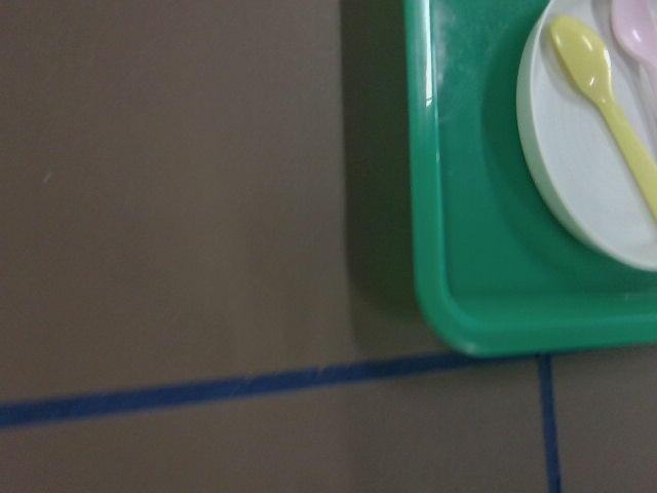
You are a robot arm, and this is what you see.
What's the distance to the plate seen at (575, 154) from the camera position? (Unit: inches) approx. 10.5 inches
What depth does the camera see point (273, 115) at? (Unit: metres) approx. 0.230 metres
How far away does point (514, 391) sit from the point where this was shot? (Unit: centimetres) approx. 26.9 centimetres
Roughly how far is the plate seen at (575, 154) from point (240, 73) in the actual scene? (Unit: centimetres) approx. 18.6 centimetres
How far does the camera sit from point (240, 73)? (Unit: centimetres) approx. 22.6 centimetres
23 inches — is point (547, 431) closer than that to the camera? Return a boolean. true
